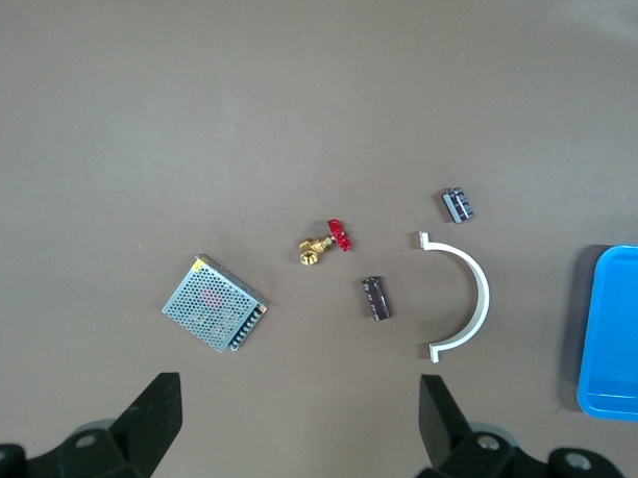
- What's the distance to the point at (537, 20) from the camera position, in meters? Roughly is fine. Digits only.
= 0.58
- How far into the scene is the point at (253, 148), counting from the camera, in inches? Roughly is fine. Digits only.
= 24
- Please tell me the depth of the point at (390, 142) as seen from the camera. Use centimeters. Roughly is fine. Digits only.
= 60
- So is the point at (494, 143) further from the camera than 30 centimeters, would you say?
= Yes
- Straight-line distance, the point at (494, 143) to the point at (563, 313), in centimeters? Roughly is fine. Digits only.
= 29
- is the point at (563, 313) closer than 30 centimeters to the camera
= No
